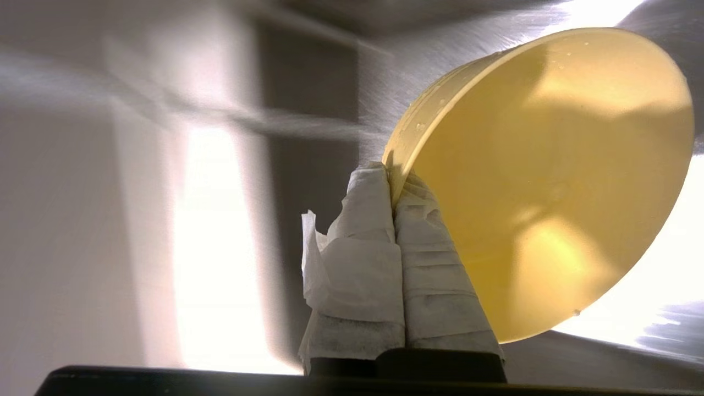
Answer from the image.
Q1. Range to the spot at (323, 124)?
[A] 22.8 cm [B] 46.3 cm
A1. [B] 46.3 cm

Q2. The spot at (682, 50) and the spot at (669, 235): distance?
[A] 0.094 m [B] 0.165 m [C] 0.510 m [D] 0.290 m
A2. [B] 0.165 m

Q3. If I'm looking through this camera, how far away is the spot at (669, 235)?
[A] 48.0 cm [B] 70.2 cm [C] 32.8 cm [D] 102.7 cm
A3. [C] 32.8 cm

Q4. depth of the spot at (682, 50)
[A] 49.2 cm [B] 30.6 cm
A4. [B] 30.6 cm

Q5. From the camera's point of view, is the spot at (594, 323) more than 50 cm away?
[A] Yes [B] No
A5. [B] No

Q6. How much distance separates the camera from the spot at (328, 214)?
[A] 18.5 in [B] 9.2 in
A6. [A] 18.5 in

